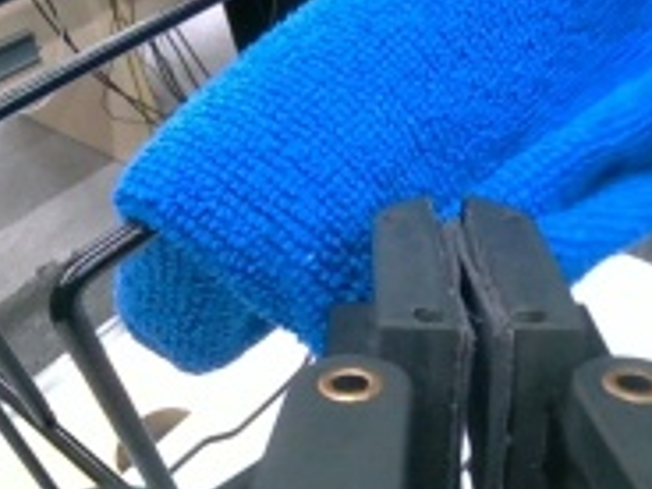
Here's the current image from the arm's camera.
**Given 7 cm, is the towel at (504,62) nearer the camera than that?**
No

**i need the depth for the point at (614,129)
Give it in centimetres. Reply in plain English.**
From the lens, the point at (614,129) is about 14.3 cm away.

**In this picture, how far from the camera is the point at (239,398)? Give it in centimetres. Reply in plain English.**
The point at (239,398) sits 42.3 cm from the camera.

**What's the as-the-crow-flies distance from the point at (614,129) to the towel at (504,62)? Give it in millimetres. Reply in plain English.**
The real-world distance between the point at (614,129) and the towel at (504,62) is approximately 25 mm.

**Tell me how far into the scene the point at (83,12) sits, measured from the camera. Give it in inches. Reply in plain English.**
The camera is separated from the point at (83,12) by 56.4 in.

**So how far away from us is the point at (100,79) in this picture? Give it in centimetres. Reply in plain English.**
From the lens, the point at (100,79) is about 152.0 cm away.

